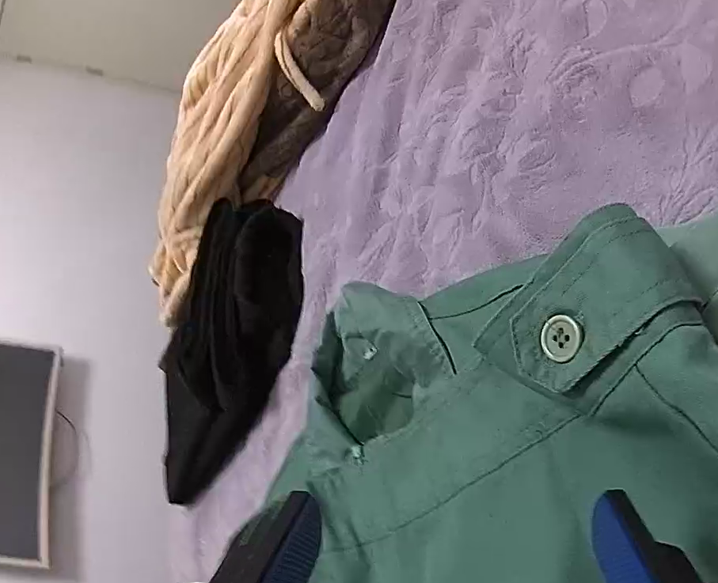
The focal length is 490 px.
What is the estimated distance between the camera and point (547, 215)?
0.23m

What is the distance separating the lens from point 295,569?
0.303ft

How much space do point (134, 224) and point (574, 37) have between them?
2.06 meters

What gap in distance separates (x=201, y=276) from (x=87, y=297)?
1436 mm

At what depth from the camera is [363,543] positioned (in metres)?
0.25

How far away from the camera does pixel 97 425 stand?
1463 millimetres

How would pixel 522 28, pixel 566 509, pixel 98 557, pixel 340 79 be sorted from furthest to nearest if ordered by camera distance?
1. pixel 98 557
2. pixel 340 79
3. pixel 522 28
4. pixel 566 509

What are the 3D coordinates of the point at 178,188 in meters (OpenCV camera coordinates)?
(-0.268, -0.157, 0.677)

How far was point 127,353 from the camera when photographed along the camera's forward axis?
166.5 centimetres

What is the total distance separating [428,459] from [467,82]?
26.2 cm

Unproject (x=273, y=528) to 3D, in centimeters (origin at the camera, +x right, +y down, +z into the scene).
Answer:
(-2.1, 5.1, 9.8)

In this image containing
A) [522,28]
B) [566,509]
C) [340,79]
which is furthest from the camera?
[340,79]

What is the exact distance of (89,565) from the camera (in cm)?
119.3

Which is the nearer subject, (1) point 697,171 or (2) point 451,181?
(1) point 697,171

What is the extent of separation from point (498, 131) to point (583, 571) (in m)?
0.25

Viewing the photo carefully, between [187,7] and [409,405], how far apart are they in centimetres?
260.6

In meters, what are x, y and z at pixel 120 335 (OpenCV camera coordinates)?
(-0.907, 0.128, 1.686)

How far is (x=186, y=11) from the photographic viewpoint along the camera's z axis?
7.061 feet

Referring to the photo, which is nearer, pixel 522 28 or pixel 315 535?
pixel 315 535

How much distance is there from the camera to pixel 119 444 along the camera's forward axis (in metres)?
1.47

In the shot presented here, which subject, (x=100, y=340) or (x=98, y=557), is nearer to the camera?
(x=98, y=557)

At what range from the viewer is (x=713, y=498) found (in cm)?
11.4

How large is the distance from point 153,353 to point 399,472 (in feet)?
5.53
